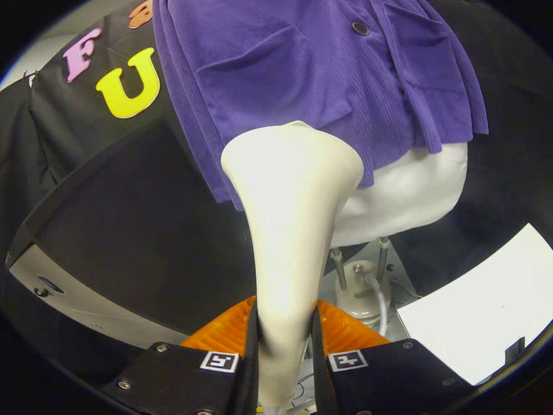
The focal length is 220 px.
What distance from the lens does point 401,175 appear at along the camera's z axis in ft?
0.78

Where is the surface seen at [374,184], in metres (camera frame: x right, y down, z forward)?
(0.119, -0.033, 0.247)

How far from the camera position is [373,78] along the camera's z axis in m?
0.17

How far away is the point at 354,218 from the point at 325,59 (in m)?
0.23

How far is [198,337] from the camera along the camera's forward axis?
0.286 feet

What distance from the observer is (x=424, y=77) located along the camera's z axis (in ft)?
0.50

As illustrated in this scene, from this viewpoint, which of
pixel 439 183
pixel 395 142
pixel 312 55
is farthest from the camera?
pixel 439 183

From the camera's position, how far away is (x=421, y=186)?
244 mm

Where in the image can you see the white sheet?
(484, 304)

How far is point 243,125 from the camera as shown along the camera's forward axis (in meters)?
0.22

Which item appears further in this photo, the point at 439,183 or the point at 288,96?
the point at 439,183

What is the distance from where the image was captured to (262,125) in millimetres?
220

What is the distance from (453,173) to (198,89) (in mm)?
343

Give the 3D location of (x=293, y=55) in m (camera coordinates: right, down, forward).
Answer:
(0.016, -0.174, 0.168)

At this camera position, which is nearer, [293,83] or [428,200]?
[293,83]

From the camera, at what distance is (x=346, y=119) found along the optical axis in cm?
20.1

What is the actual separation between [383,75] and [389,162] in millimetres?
113

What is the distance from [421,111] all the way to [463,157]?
115mm
